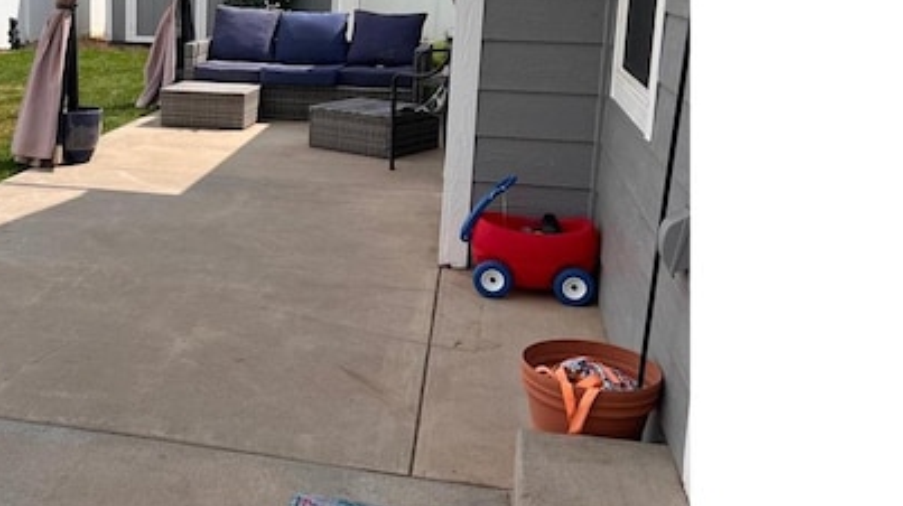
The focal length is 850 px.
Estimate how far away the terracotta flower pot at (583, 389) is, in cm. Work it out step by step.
Opposite edges: (523, 387), (663, 387)
Actual size ≈ 38.4 cm
Apparent size = 663 - 523 = 140 px
Depth = focal length · actual size / apparent size = 850 · 38.4 / 140 = 233.1 cm
